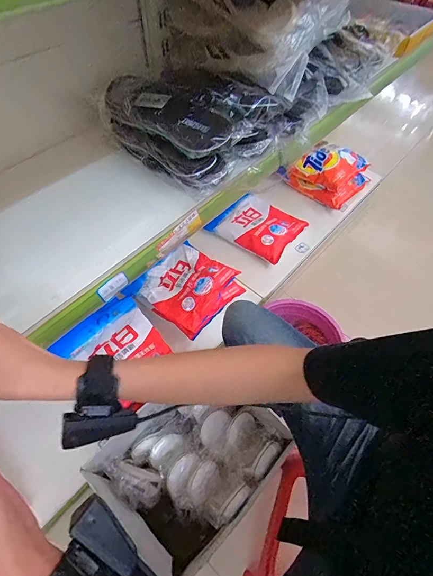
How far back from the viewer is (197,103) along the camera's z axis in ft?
1.805

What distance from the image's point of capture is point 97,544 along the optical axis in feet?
0.933

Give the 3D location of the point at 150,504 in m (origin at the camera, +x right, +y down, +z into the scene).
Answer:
(-0.143, 0.467, 0.702)

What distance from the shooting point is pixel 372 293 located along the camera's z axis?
1.584m

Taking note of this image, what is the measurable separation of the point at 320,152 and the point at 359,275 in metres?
0.659

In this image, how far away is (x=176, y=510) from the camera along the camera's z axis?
710 millimetres

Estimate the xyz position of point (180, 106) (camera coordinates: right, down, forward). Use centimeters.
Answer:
(-6.3, -31.5, 55.8)

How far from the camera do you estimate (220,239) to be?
1155 millimetres

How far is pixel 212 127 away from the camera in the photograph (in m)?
0.537

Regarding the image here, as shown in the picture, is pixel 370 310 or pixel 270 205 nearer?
pixel 270 205

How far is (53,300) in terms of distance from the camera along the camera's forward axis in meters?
0.518

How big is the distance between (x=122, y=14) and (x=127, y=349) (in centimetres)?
73.6

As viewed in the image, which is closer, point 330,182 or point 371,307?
point 330,182

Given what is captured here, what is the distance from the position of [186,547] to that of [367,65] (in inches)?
43.99

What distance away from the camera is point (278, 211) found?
1.208 metres

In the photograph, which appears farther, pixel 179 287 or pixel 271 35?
pixel 179 287

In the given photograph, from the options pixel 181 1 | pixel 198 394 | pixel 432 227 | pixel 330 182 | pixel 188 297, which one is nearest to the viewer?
pixel 198 394

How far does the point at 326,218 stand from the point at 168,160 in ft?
2.692

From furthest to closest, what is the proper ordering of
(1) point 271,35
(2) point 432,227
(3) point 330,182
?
(2) point 432,227
(3) point 330,182
(1) point 271,35

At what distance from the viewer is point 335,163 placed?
1.188 metres

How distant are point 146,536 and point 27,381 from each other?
0.574 meters

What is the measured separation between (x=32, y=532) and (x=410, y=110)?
8.130 ft

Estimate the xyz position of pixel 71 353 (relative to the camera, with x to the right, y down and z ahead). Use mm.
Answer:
(-390, 175, 872)
